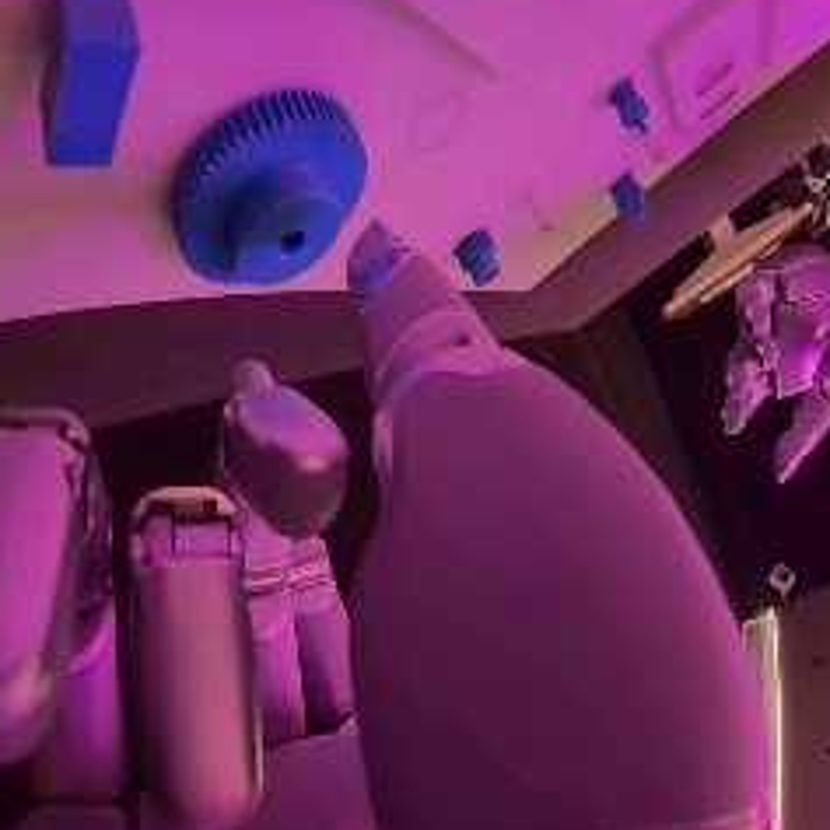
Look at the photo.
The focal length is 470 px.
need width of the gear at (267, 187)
Somewhere near 4.6 centimetres.
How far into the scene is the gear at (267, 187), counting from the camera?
Depth: 11.8 centimetres.
